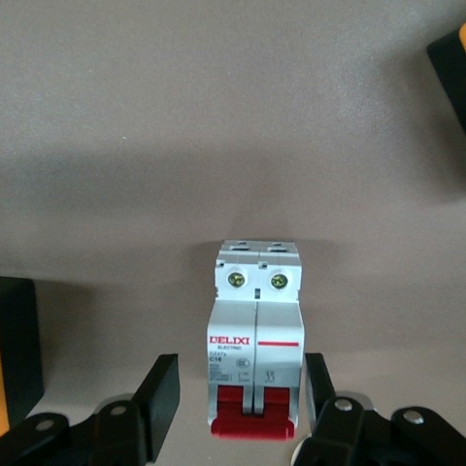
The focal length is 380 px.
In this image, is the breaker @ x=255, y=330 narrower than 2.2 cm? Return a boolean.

False

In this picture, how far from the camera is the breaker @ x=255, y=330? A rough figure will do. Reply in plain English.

The range from the camera to the breaker @ x=255, y=330 is 14 cm.

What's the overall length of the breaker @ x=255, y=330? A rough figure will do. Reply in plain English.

The actual length of the breaker @ x=255, y=330 is close to 8 cm.

